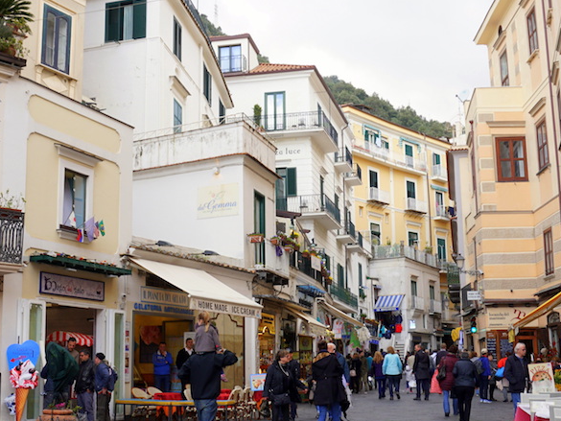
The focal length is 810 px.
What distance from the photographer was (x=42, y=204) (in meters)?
15.2

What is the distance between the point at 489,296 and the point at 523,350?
966 centimetres

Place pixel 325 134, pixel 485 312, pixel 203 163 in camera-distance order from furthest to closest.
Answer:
pixel 325 134 → pixel 485 312 → pixel 203 163

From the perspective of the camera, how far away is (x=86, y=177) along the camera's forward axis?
16.6 m

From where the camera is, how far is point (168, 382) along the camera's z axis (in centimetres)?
1770

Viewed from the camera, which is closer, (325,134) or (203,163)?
(203,163)

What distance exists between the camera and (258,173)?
2330 centimetres

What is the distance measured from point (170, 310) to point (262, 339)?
5951 millimetres

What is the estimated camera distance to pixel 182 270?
18.6 meters

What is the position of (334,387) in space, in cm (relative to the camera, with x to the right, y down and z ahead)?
(80, 268, 1223)

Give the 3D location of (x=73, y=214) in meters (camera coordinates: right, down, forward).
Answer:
(-4.18, 0.08, 15.97)

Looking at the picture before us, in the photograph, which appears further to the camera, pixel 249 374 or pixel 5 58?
pixel 249 374

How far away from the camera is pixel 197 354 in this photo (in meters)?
9.80

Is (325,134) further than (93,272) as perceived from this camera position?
Yes

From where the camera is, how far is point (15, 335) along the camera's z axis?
1400 centimetres

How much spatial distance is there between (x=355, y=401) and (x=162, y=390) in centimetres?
893

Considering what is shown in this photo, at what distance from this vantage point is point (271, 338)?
25.0 meters

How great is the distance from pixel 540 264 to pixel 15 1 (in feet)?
64.4

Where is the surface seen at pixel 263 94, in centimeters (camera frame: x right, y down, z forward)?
(-84, -545, 3790)

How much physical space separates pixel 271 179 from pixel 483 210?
820cm

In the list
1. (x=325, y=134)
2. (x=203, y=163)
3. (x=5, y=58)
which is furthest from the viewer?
(x=325, y=134)

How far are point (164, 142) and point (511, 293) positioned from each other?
13408mm

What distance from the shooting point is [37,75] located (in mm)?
18178
